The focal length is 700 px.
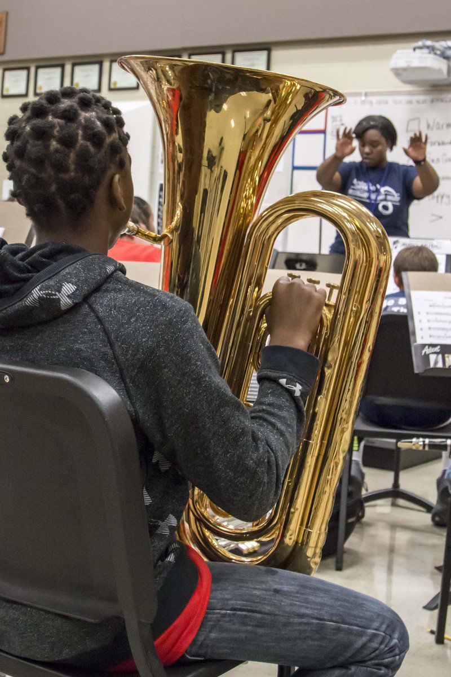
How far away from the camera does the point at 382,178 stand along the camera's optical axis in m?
3.96

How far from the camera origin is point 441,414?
2.29 meters

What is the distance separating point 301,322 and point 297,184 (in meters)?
4.10

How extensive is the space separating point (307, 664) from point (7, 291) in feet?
1.77

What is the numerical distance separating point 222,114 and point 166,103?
0.32 feet

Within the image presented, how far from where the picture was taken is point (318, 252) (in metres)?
4.80

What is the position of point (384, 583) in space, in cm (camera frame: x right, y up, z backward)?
(48, -74, -213)

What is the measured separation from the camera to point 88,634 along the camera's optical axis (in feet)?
2.39

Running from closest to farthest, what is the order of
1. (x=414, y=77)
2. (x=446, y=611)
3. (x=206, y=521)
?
(x=206, y=521), (x=446, y=611), (x=414, y=77)

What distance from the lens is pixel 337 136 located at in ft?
15.0

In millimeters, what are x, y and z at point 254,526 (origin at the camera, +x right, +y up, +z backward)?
(44, -282, -1054)

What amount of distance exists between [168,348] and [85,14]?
210 inches

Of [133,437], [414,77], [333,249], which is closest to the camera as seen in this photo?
[133,437]

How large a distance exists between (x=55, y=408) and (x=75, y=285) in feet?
0.45

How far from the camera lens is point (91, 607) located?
0.70 meters

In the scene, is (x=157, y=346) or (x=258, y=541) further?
(x=258, y=541)

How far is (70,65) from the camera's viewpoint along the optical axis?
5500mm

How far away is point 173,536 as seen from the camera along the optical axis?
0.81 m

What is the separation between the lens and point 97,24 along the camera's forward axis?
17.4 ft

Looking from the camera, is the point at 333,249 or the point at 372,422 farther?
the point at 333,249

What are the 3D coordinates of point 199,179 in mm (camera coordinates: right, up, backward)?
(-41, 251, -1104)

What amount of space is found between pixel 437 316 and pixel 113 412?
145cm

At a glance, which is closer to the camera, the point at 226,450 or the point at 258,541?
the point at 226,450
